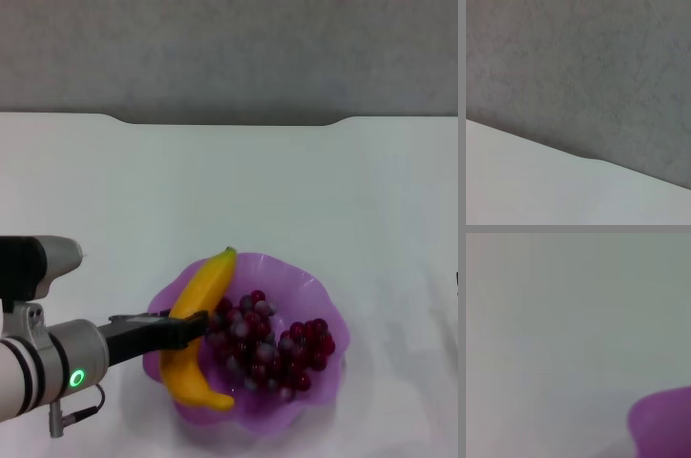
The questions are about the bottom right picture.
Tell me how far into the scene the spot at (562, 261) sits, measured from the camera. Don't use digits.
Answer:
forty-one centimetres
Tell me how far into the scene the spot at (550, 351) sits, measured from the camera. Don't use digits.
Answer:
thirty-three centimetres
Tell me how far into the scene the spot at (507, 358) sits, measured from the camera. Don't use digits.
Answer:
thirty-one centimetres
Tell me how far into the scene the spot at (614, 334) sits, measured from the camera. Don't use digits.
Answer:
thirty-six centimetres
